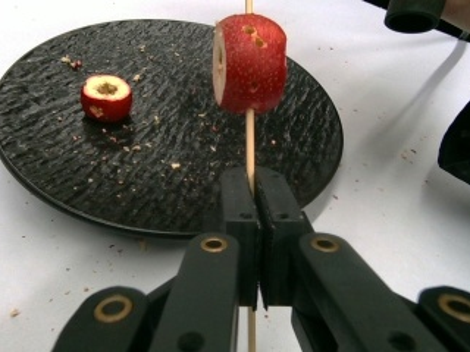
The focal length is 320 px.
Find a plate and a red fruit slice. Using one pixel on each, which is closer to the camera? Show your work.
Plate: at (128, 172), depth ≈ 16.6 cm
Red fruit slice: at (106, 91), depth ≈ 19.3 cm
Compare the depths: 16.6 < 19.3
Closer to the camera: plate
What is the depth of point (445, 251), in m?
0.177
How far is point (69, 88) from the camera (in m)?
0.203
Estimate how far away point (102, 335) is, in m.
0.051
